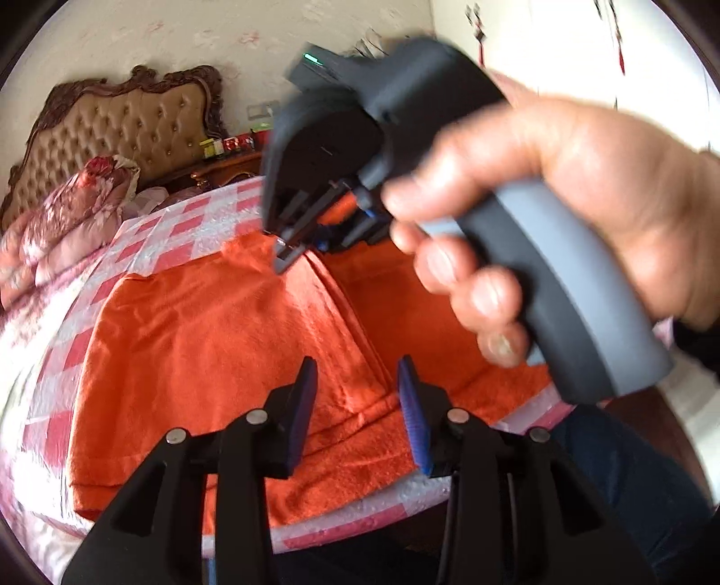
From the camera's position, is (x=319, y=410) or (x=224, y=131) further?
(x=224, y=131)

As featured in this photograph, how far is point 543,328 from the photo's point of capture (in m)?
0.06

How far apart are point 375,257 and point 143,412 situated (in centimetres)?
19.5

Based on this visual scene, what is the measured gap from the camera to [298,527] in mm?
87

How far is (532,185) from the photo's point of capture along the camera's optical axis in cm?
6.1

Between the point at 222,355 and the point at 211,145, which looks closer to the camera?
the point at 222,355

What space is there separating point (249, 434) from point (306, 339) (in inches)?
3.35

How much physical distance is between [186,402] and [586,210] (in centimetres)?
18.8

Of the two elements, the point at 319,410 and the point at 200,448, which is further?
the point at 319,410

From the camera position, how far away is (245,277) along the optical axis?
19.7 centimetres

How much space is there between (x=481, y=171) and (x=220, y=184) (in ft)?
3.91

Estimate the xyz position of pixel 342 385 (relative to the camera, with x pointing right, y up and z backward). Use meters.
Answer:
(-0.008, -0.042, -0.126)

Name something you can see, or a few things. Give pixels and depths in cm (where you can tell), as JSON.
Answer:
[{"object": "tufted headboard", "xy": [116, 130]}, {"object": "bed", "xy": [188, 224], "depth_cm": 36.2}]

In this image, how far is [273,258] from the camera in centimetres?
19.5

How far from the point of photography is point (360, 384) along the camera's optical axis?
0.405 ft

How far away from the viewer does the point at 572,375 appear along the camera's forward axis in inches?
2.19

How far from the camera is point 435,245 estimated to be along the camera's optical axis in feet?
0.29

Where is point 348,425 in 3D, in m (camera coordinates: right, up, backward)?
(-0.004, -0.055, -0.112)
